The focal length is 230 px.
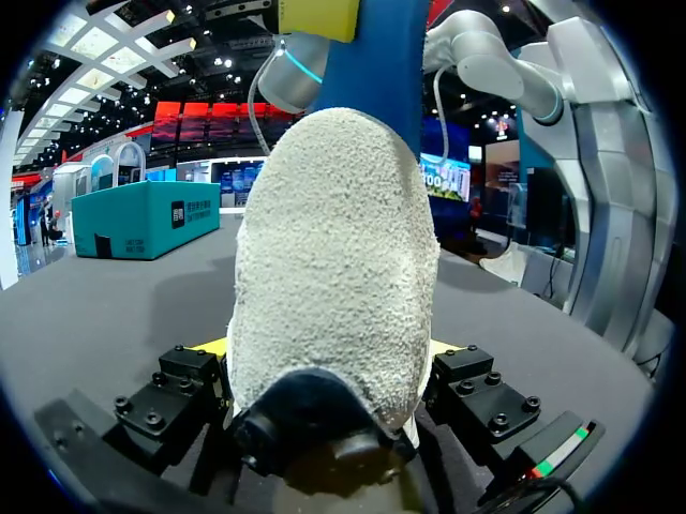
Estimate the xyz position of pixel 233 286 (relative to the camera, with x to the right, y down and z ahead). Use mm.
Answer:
(-122, 36, 250)

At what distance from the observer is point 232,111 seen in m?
4.37

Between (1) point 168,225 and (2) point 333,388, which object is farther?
(1) point 168,225

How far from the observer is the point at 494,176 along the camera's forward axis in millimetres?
3871

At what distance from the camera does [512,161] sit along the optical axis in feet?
10.79

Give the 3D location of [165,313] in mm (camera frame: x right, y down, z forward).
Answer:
(-164, 55, 169)

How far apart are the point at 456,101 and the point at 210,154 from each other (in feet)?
19.94

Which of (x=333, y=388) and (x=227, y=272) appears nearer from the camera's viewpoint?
(x=333, y=388)

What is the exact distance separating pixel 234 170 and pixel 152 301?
5553 mm

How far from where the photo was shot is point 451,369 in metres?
0.06

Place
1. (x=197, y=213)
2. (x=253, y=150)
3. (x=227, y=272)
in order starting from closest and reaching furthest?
1. (x=227, y=272)
2. (x=197, y=213)
3. (x=253, y=150)

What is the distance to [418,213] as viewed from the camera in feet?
0.20

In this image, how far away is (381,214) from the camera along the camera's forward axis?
0.06 m

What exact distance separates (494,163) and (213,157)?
6550mm

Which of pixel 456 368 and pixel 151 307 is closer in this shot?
pixel 456 368

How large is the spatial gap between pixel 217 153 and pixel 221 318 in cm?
582.7

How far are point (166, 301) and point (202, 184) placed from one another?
409 mm

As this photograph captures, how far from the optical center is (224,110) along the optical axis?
4299mm

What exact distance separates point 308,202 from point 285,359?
4.0 centimetres

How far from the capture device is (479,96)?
10.640ft

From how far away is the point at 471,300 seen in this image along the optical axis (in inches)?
9.37

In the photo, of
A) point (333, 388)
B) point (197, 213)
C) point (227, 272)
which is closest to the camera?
point (333, 388)

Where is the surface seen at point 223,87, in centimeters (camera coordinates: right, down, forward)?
(-276.9, -417.2, 391.0)
